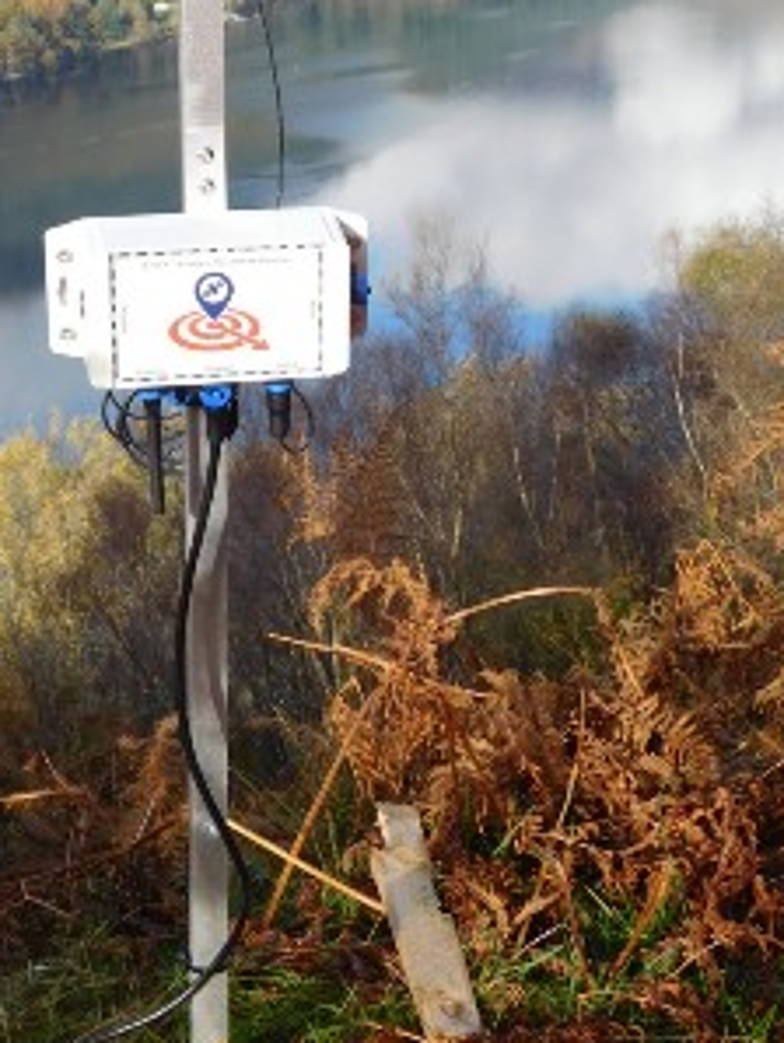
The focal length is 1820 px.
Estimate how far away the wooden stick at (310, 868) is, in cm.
221.8
